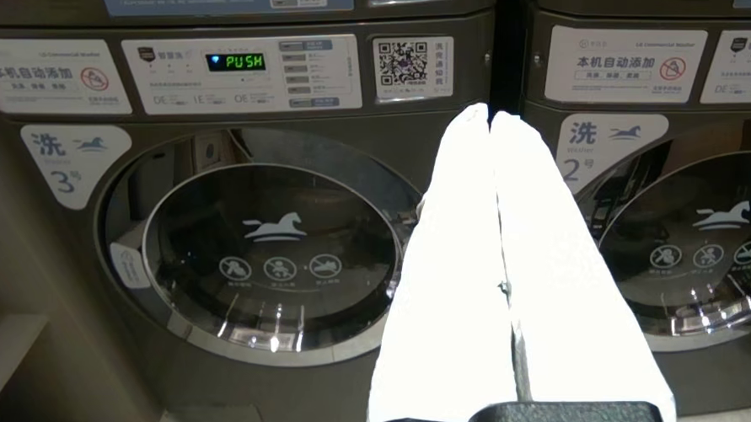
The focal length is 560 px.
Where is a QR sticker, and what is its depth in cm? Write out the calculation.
Position in the image: (414, 59)
Edge pixels: (375, 70), (452, 67)
Size in the image = √((452 - 375)² + (70 - 67)²) = 77 px
Real size ≈ 9.9 cm
Distance = focal length × real size / size in the image = 560 × 9.9 / 77 = 72.0 cm
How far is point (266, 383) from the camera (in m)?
1.131
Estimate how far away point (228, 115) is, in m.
0.725
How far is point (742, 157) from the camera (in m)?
0.828
